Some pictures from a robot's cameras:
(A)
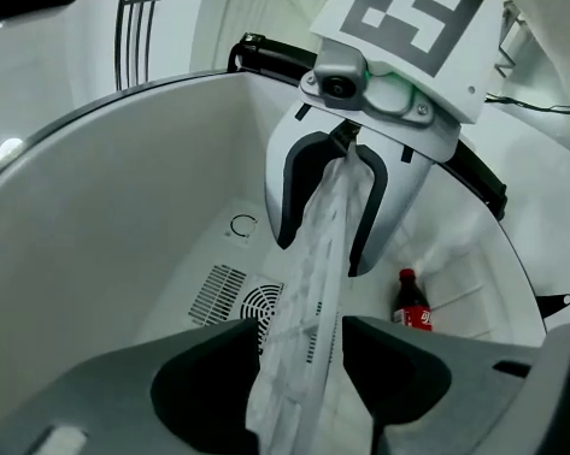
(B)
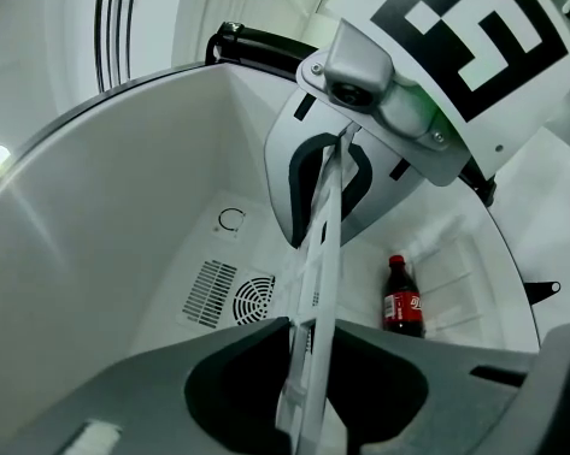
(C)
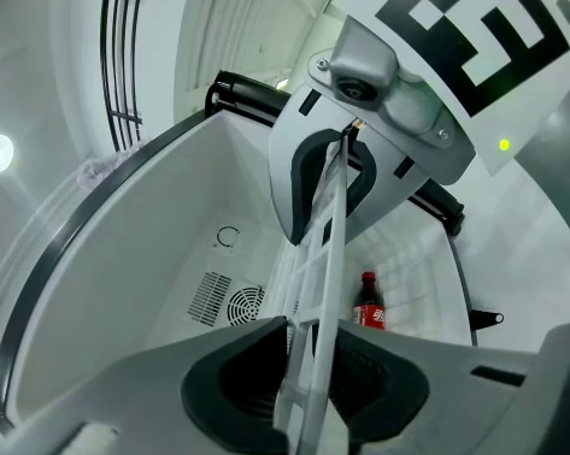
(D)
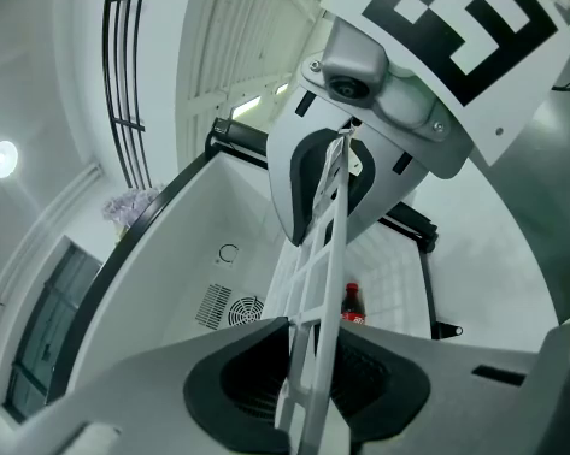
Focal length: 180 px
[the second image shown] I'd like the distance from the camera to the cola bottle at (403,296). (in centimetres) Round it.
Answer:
24 centimetres
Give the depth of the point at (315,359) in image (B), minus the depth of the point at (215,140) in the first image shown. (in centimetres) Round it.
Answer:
-12 centimetres
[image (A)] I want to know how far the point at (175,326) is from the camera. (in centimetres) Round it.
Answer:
19 centimetres
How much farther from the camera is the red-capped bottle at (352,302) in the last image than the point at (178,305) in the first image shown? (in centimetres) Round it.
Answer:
17 centimetres
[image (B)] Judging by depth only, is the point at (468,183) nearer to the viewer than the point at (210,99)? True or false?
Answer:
false
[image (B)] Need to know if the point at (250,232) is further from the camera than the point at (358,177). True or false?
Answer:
true
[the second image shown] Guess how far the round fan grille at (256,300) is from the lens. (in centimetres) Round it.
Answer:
23 centimetres
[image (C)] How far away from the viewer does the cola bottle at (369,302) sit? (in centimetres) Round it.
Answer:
31 centimetres
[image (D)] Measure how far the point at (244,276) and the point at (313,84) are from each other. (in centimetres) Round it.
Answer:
38 centimetres
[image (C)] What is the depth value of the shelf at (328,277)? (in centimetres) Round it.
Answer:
9 centimetres
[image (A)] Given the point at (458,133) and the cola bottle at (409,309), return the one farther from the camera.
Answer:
the cola bottle at (409,309)
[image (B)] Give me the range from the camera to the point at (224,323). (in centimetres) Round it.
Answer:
21 centimetres
